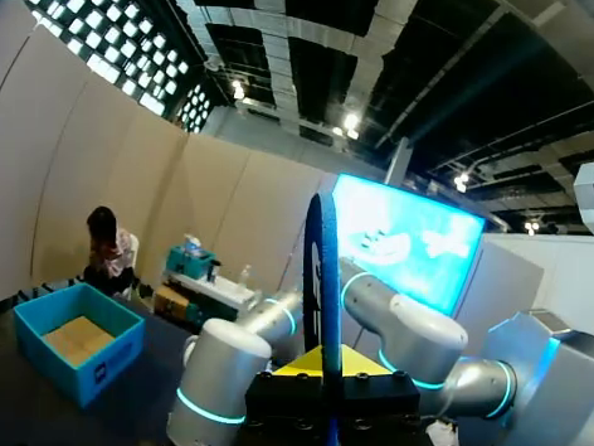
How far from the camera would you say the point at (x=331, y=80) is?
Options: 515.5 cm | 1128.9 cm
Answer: 515.5 cm
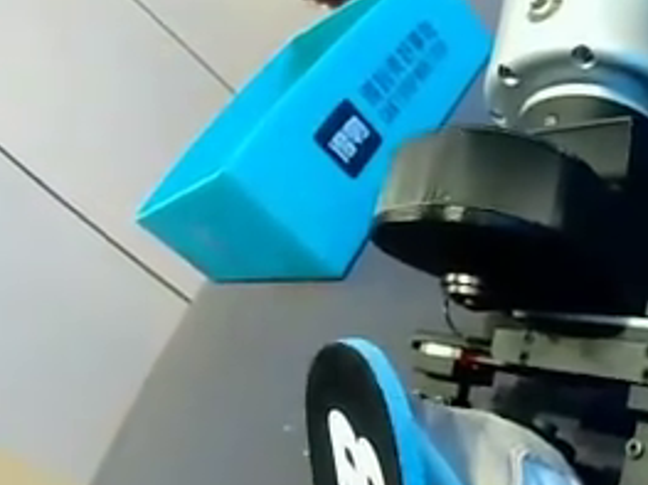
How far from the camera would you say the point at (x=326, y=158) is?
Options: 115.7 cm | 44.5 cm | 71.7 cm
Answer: 44.5 cm
